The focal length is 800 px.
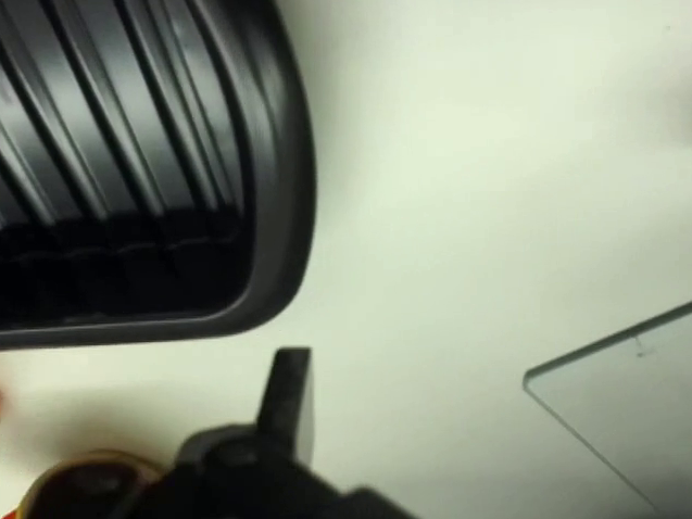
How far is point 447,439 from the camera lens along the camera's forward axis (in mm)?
292

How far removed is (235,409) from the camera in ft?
0.982

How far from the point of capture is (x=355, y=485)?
0.323 m

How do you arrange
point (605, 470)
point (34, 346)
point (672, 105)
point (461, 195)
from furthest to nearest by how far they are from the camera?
point (605, 470) → point (34, 346) → point (461, 195) → point (672, 105)

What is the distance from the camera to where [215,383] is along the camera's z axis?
0.289 m

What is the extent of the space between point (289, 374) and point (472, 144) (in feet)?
0.302

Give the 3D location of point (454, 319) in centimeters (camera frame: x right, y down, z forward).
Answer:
(3.4, 1.9, 25.0)

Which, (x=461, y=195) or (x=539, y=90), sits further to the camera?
(x=461, y=195)

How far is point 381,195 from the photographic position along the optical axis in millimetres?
221

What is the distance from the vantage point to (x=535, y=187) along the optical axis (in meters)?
0.212

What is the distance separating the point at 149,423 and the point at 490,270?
15.5 cm

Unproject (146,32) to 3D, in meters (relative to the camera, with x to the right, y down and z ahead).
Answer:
(-0.049, -0.055, 0.197)

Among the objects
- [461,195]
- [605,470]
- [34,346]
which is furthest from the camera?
[605,470]

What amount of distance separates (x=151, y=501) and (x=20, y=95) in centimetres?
14.2

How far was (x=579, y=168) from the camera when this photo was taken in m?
0.206

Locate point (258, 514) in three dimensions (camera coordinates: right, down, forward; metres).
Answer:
(-0.011, 0.032, 0.101)

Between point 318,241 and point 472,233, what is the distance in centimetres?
4.5

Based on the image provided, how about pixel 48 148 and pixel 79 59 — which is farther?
pixel 48 148

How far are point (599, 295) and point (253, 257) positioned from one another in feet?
0.341

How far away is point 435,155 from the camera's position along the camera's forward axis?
21.0 cm

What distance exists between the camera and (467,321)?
250mm

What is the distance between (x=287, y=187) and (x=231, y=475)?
9.1cm

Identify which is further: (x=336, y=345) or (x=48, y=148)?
(x=336, y=345)
